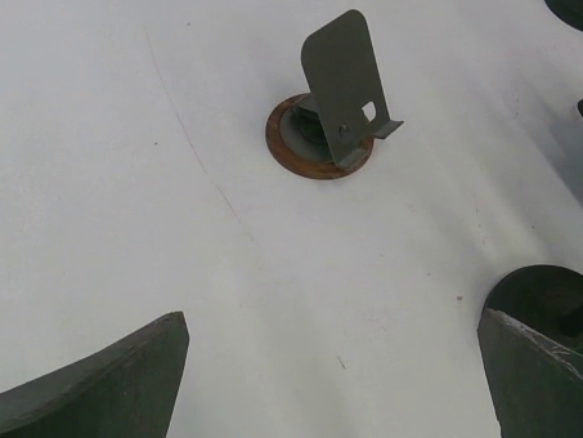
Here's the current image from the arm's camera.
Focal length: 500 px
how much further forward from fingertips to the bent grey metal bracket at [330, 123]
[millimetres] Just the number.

228

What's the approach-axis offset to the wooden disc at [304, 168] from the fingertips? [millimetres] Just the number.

233

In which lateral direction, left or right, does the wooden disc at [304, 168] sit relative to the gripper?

left

